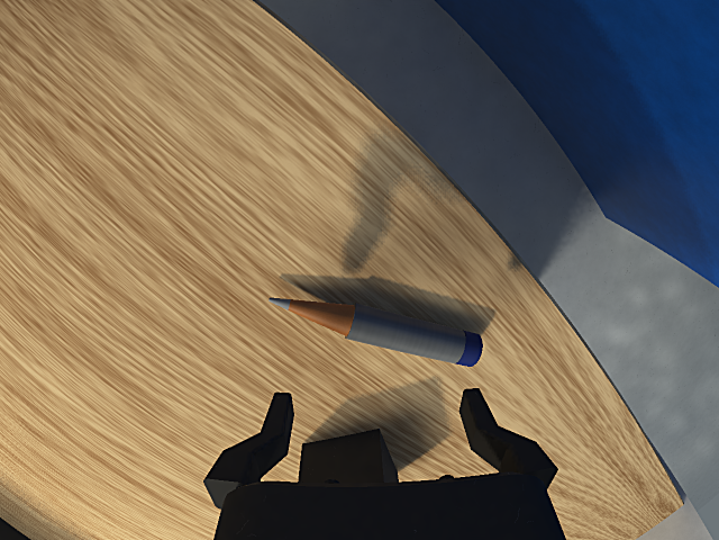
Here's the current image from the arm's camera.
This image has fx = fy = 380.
**I'm trying to figure out if pixel <30, 488> or the marker at <391, 330> is closer to the camera. Which? Return JSON.**
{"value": "marker at <391, 330>"}

**I'm trying to figure out if pixel <99, 252> or pixel <563, 234> is closer to the camera. Which? Return JSON.**
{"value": "pixel <99, 252>"}

**I'm trying to figure out if pixel <62, 372> or pixel <49, 520> is closer to the camera. Which? Return JSON.**
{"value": "pixel <62, 372>"}

**I'm trying to figure out if pixel <637, 246> or pixel <399, 66> is closer to the camera. Which? Return JSON.**
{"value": "pixel <399, 66>"}

**Measure pixel <637, 246> to the marker at <391, 330>, straight line. Report lengths in millimeters. Return JSON.**
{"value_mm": 1247}

